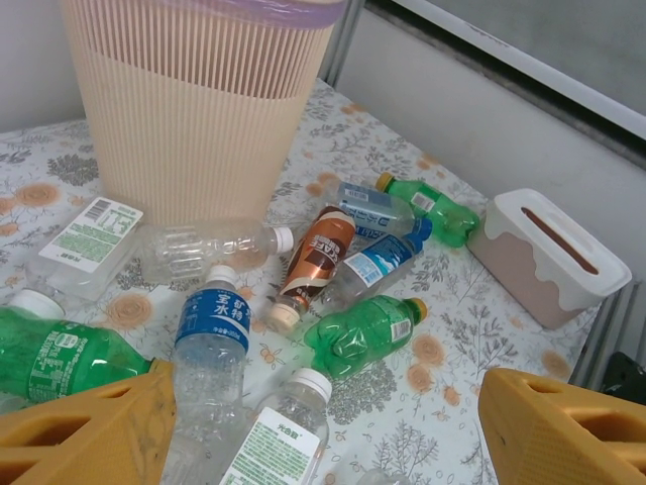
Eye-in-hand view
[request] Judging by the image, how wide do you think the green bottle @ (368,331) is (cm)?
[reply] 5.6 centimeters
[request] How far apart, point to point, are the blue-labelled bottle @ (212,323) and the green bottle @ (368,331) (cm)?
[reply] 14.4 centimeters
